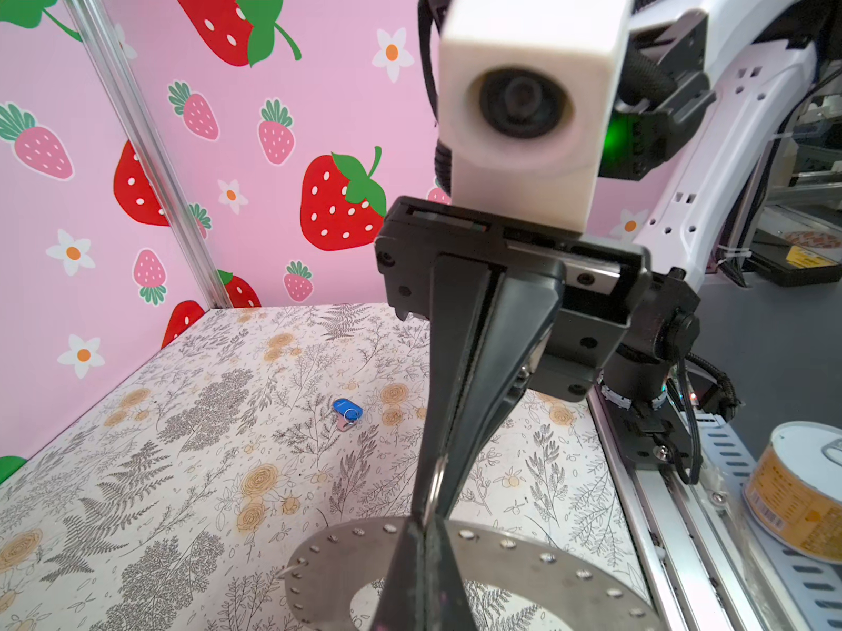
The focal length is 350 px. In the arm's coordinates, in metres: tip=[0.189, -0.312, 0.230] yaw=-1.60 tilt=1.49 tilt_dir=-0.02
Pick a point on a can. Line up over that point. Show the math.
Can: at (831, 491)
Spot straight below the gripper: below the picture
Offset right in the picture ≈ 0.263 m
Offset up in the picture ≈ 0.097 m
Picture right, in the arm's axes = (cos(yaw), sin(yaw)) = (cos(-1.60), sin(-1.60)) = (-0.029, -1.000)
Picture up, in the arm's axes = (-sin(yaw), cos(yaw)) = (1.000, -0.029)
Move = offset right × picture right + offset up × picture up = 0.263 × (-0.029, -1.000) + 0.097 × (1.000, -0.029) = (0.089, -0.266) m
New position = tip + move = (0.189, -0.312) + (0.089, -0.266) = (0.278, -0.578) m
Distance to move = √(0.089² + (-0.266)²) = 0.280 m
Lined up before the move (within 0.02 m)? 0.280 ≥ 0.02, so no
